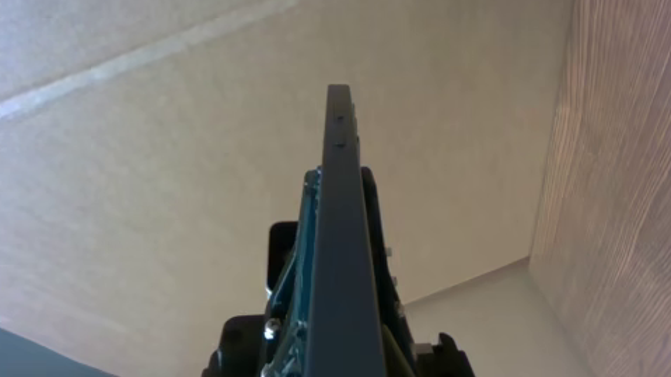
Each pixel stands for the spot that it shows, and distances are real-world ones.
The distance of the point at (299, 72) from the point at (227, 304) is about 16 in.
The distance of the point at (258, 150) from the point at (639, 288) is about 19 in.
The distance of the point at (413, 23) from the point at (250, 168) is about 9 in.
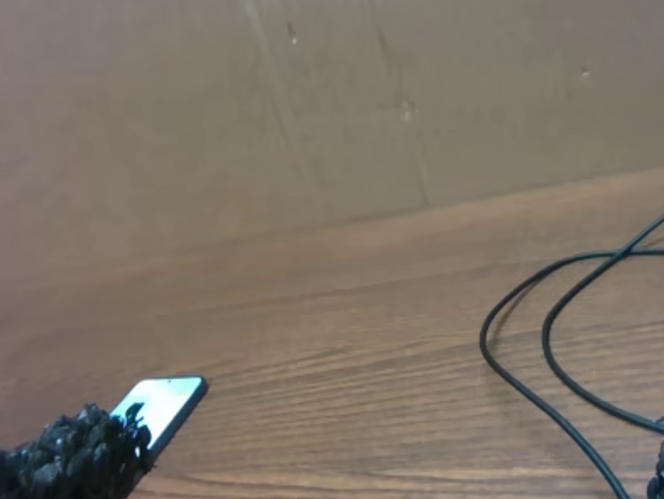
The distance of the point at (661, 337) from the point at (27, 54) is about 31 in.
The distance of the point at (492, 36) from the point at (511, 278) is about 10 in.
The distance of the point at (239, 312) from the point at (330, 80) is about 11 in.
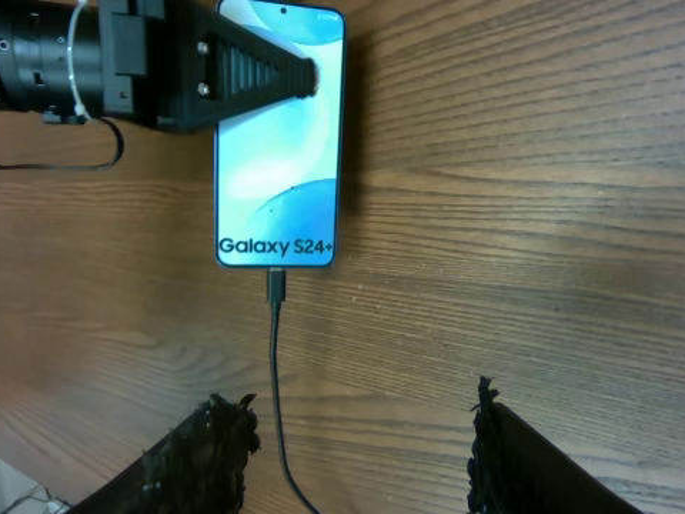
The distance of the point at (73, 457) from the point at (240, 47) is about 24 in.
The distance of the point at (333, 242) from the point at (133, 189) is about 11 in.
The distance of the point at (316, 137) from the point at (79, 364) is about 19 in.
